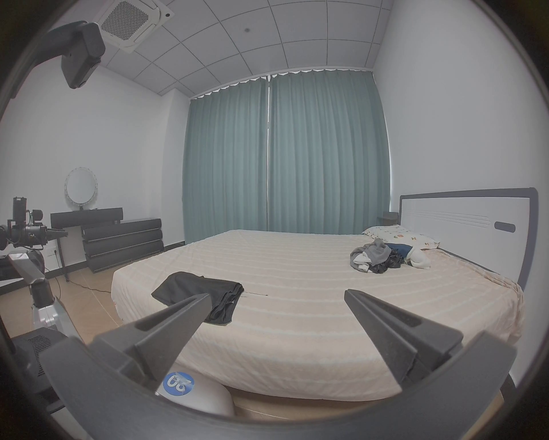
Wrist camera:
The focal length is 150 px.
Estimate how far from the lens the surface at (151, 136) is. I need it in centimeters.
198.0 centimeters
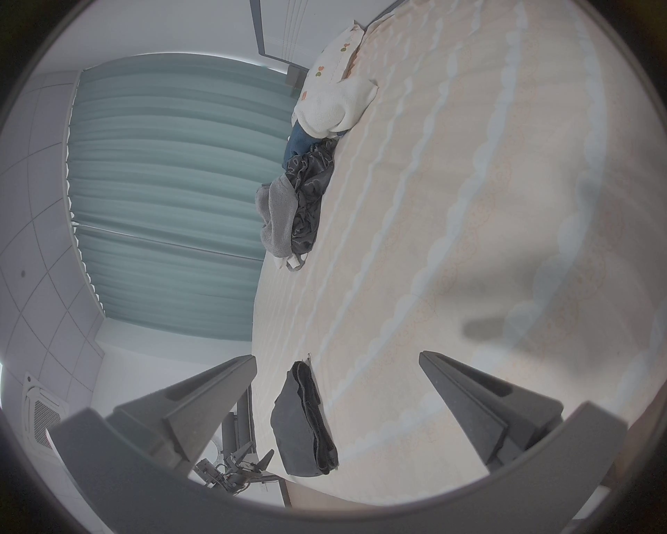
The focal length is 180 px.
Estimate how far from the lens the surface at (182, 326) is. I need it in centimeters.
210.1 centimeters
